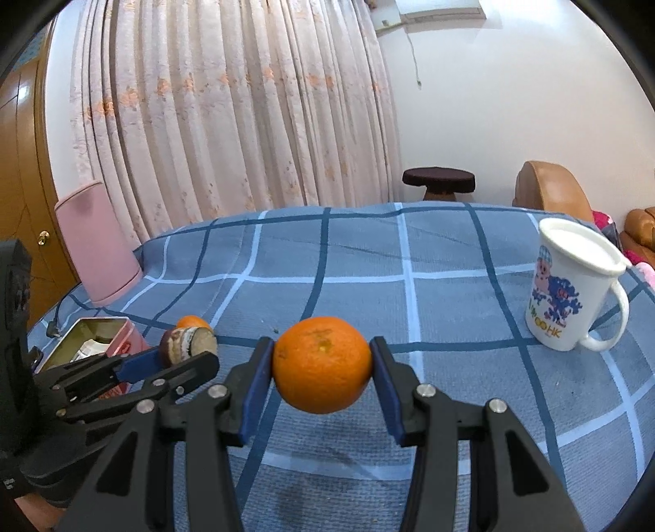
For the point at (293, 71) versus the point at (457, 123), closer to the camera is the point at (293, 71).
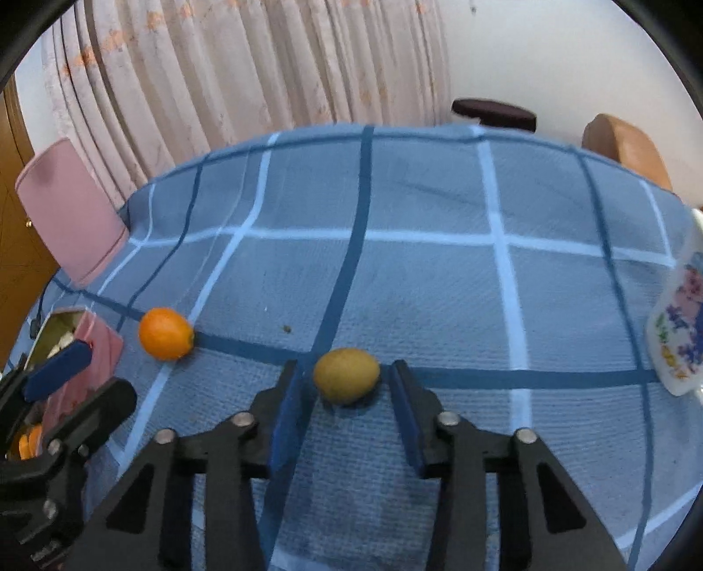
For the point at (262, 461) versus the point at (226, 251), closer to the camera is the point at (262, 461).
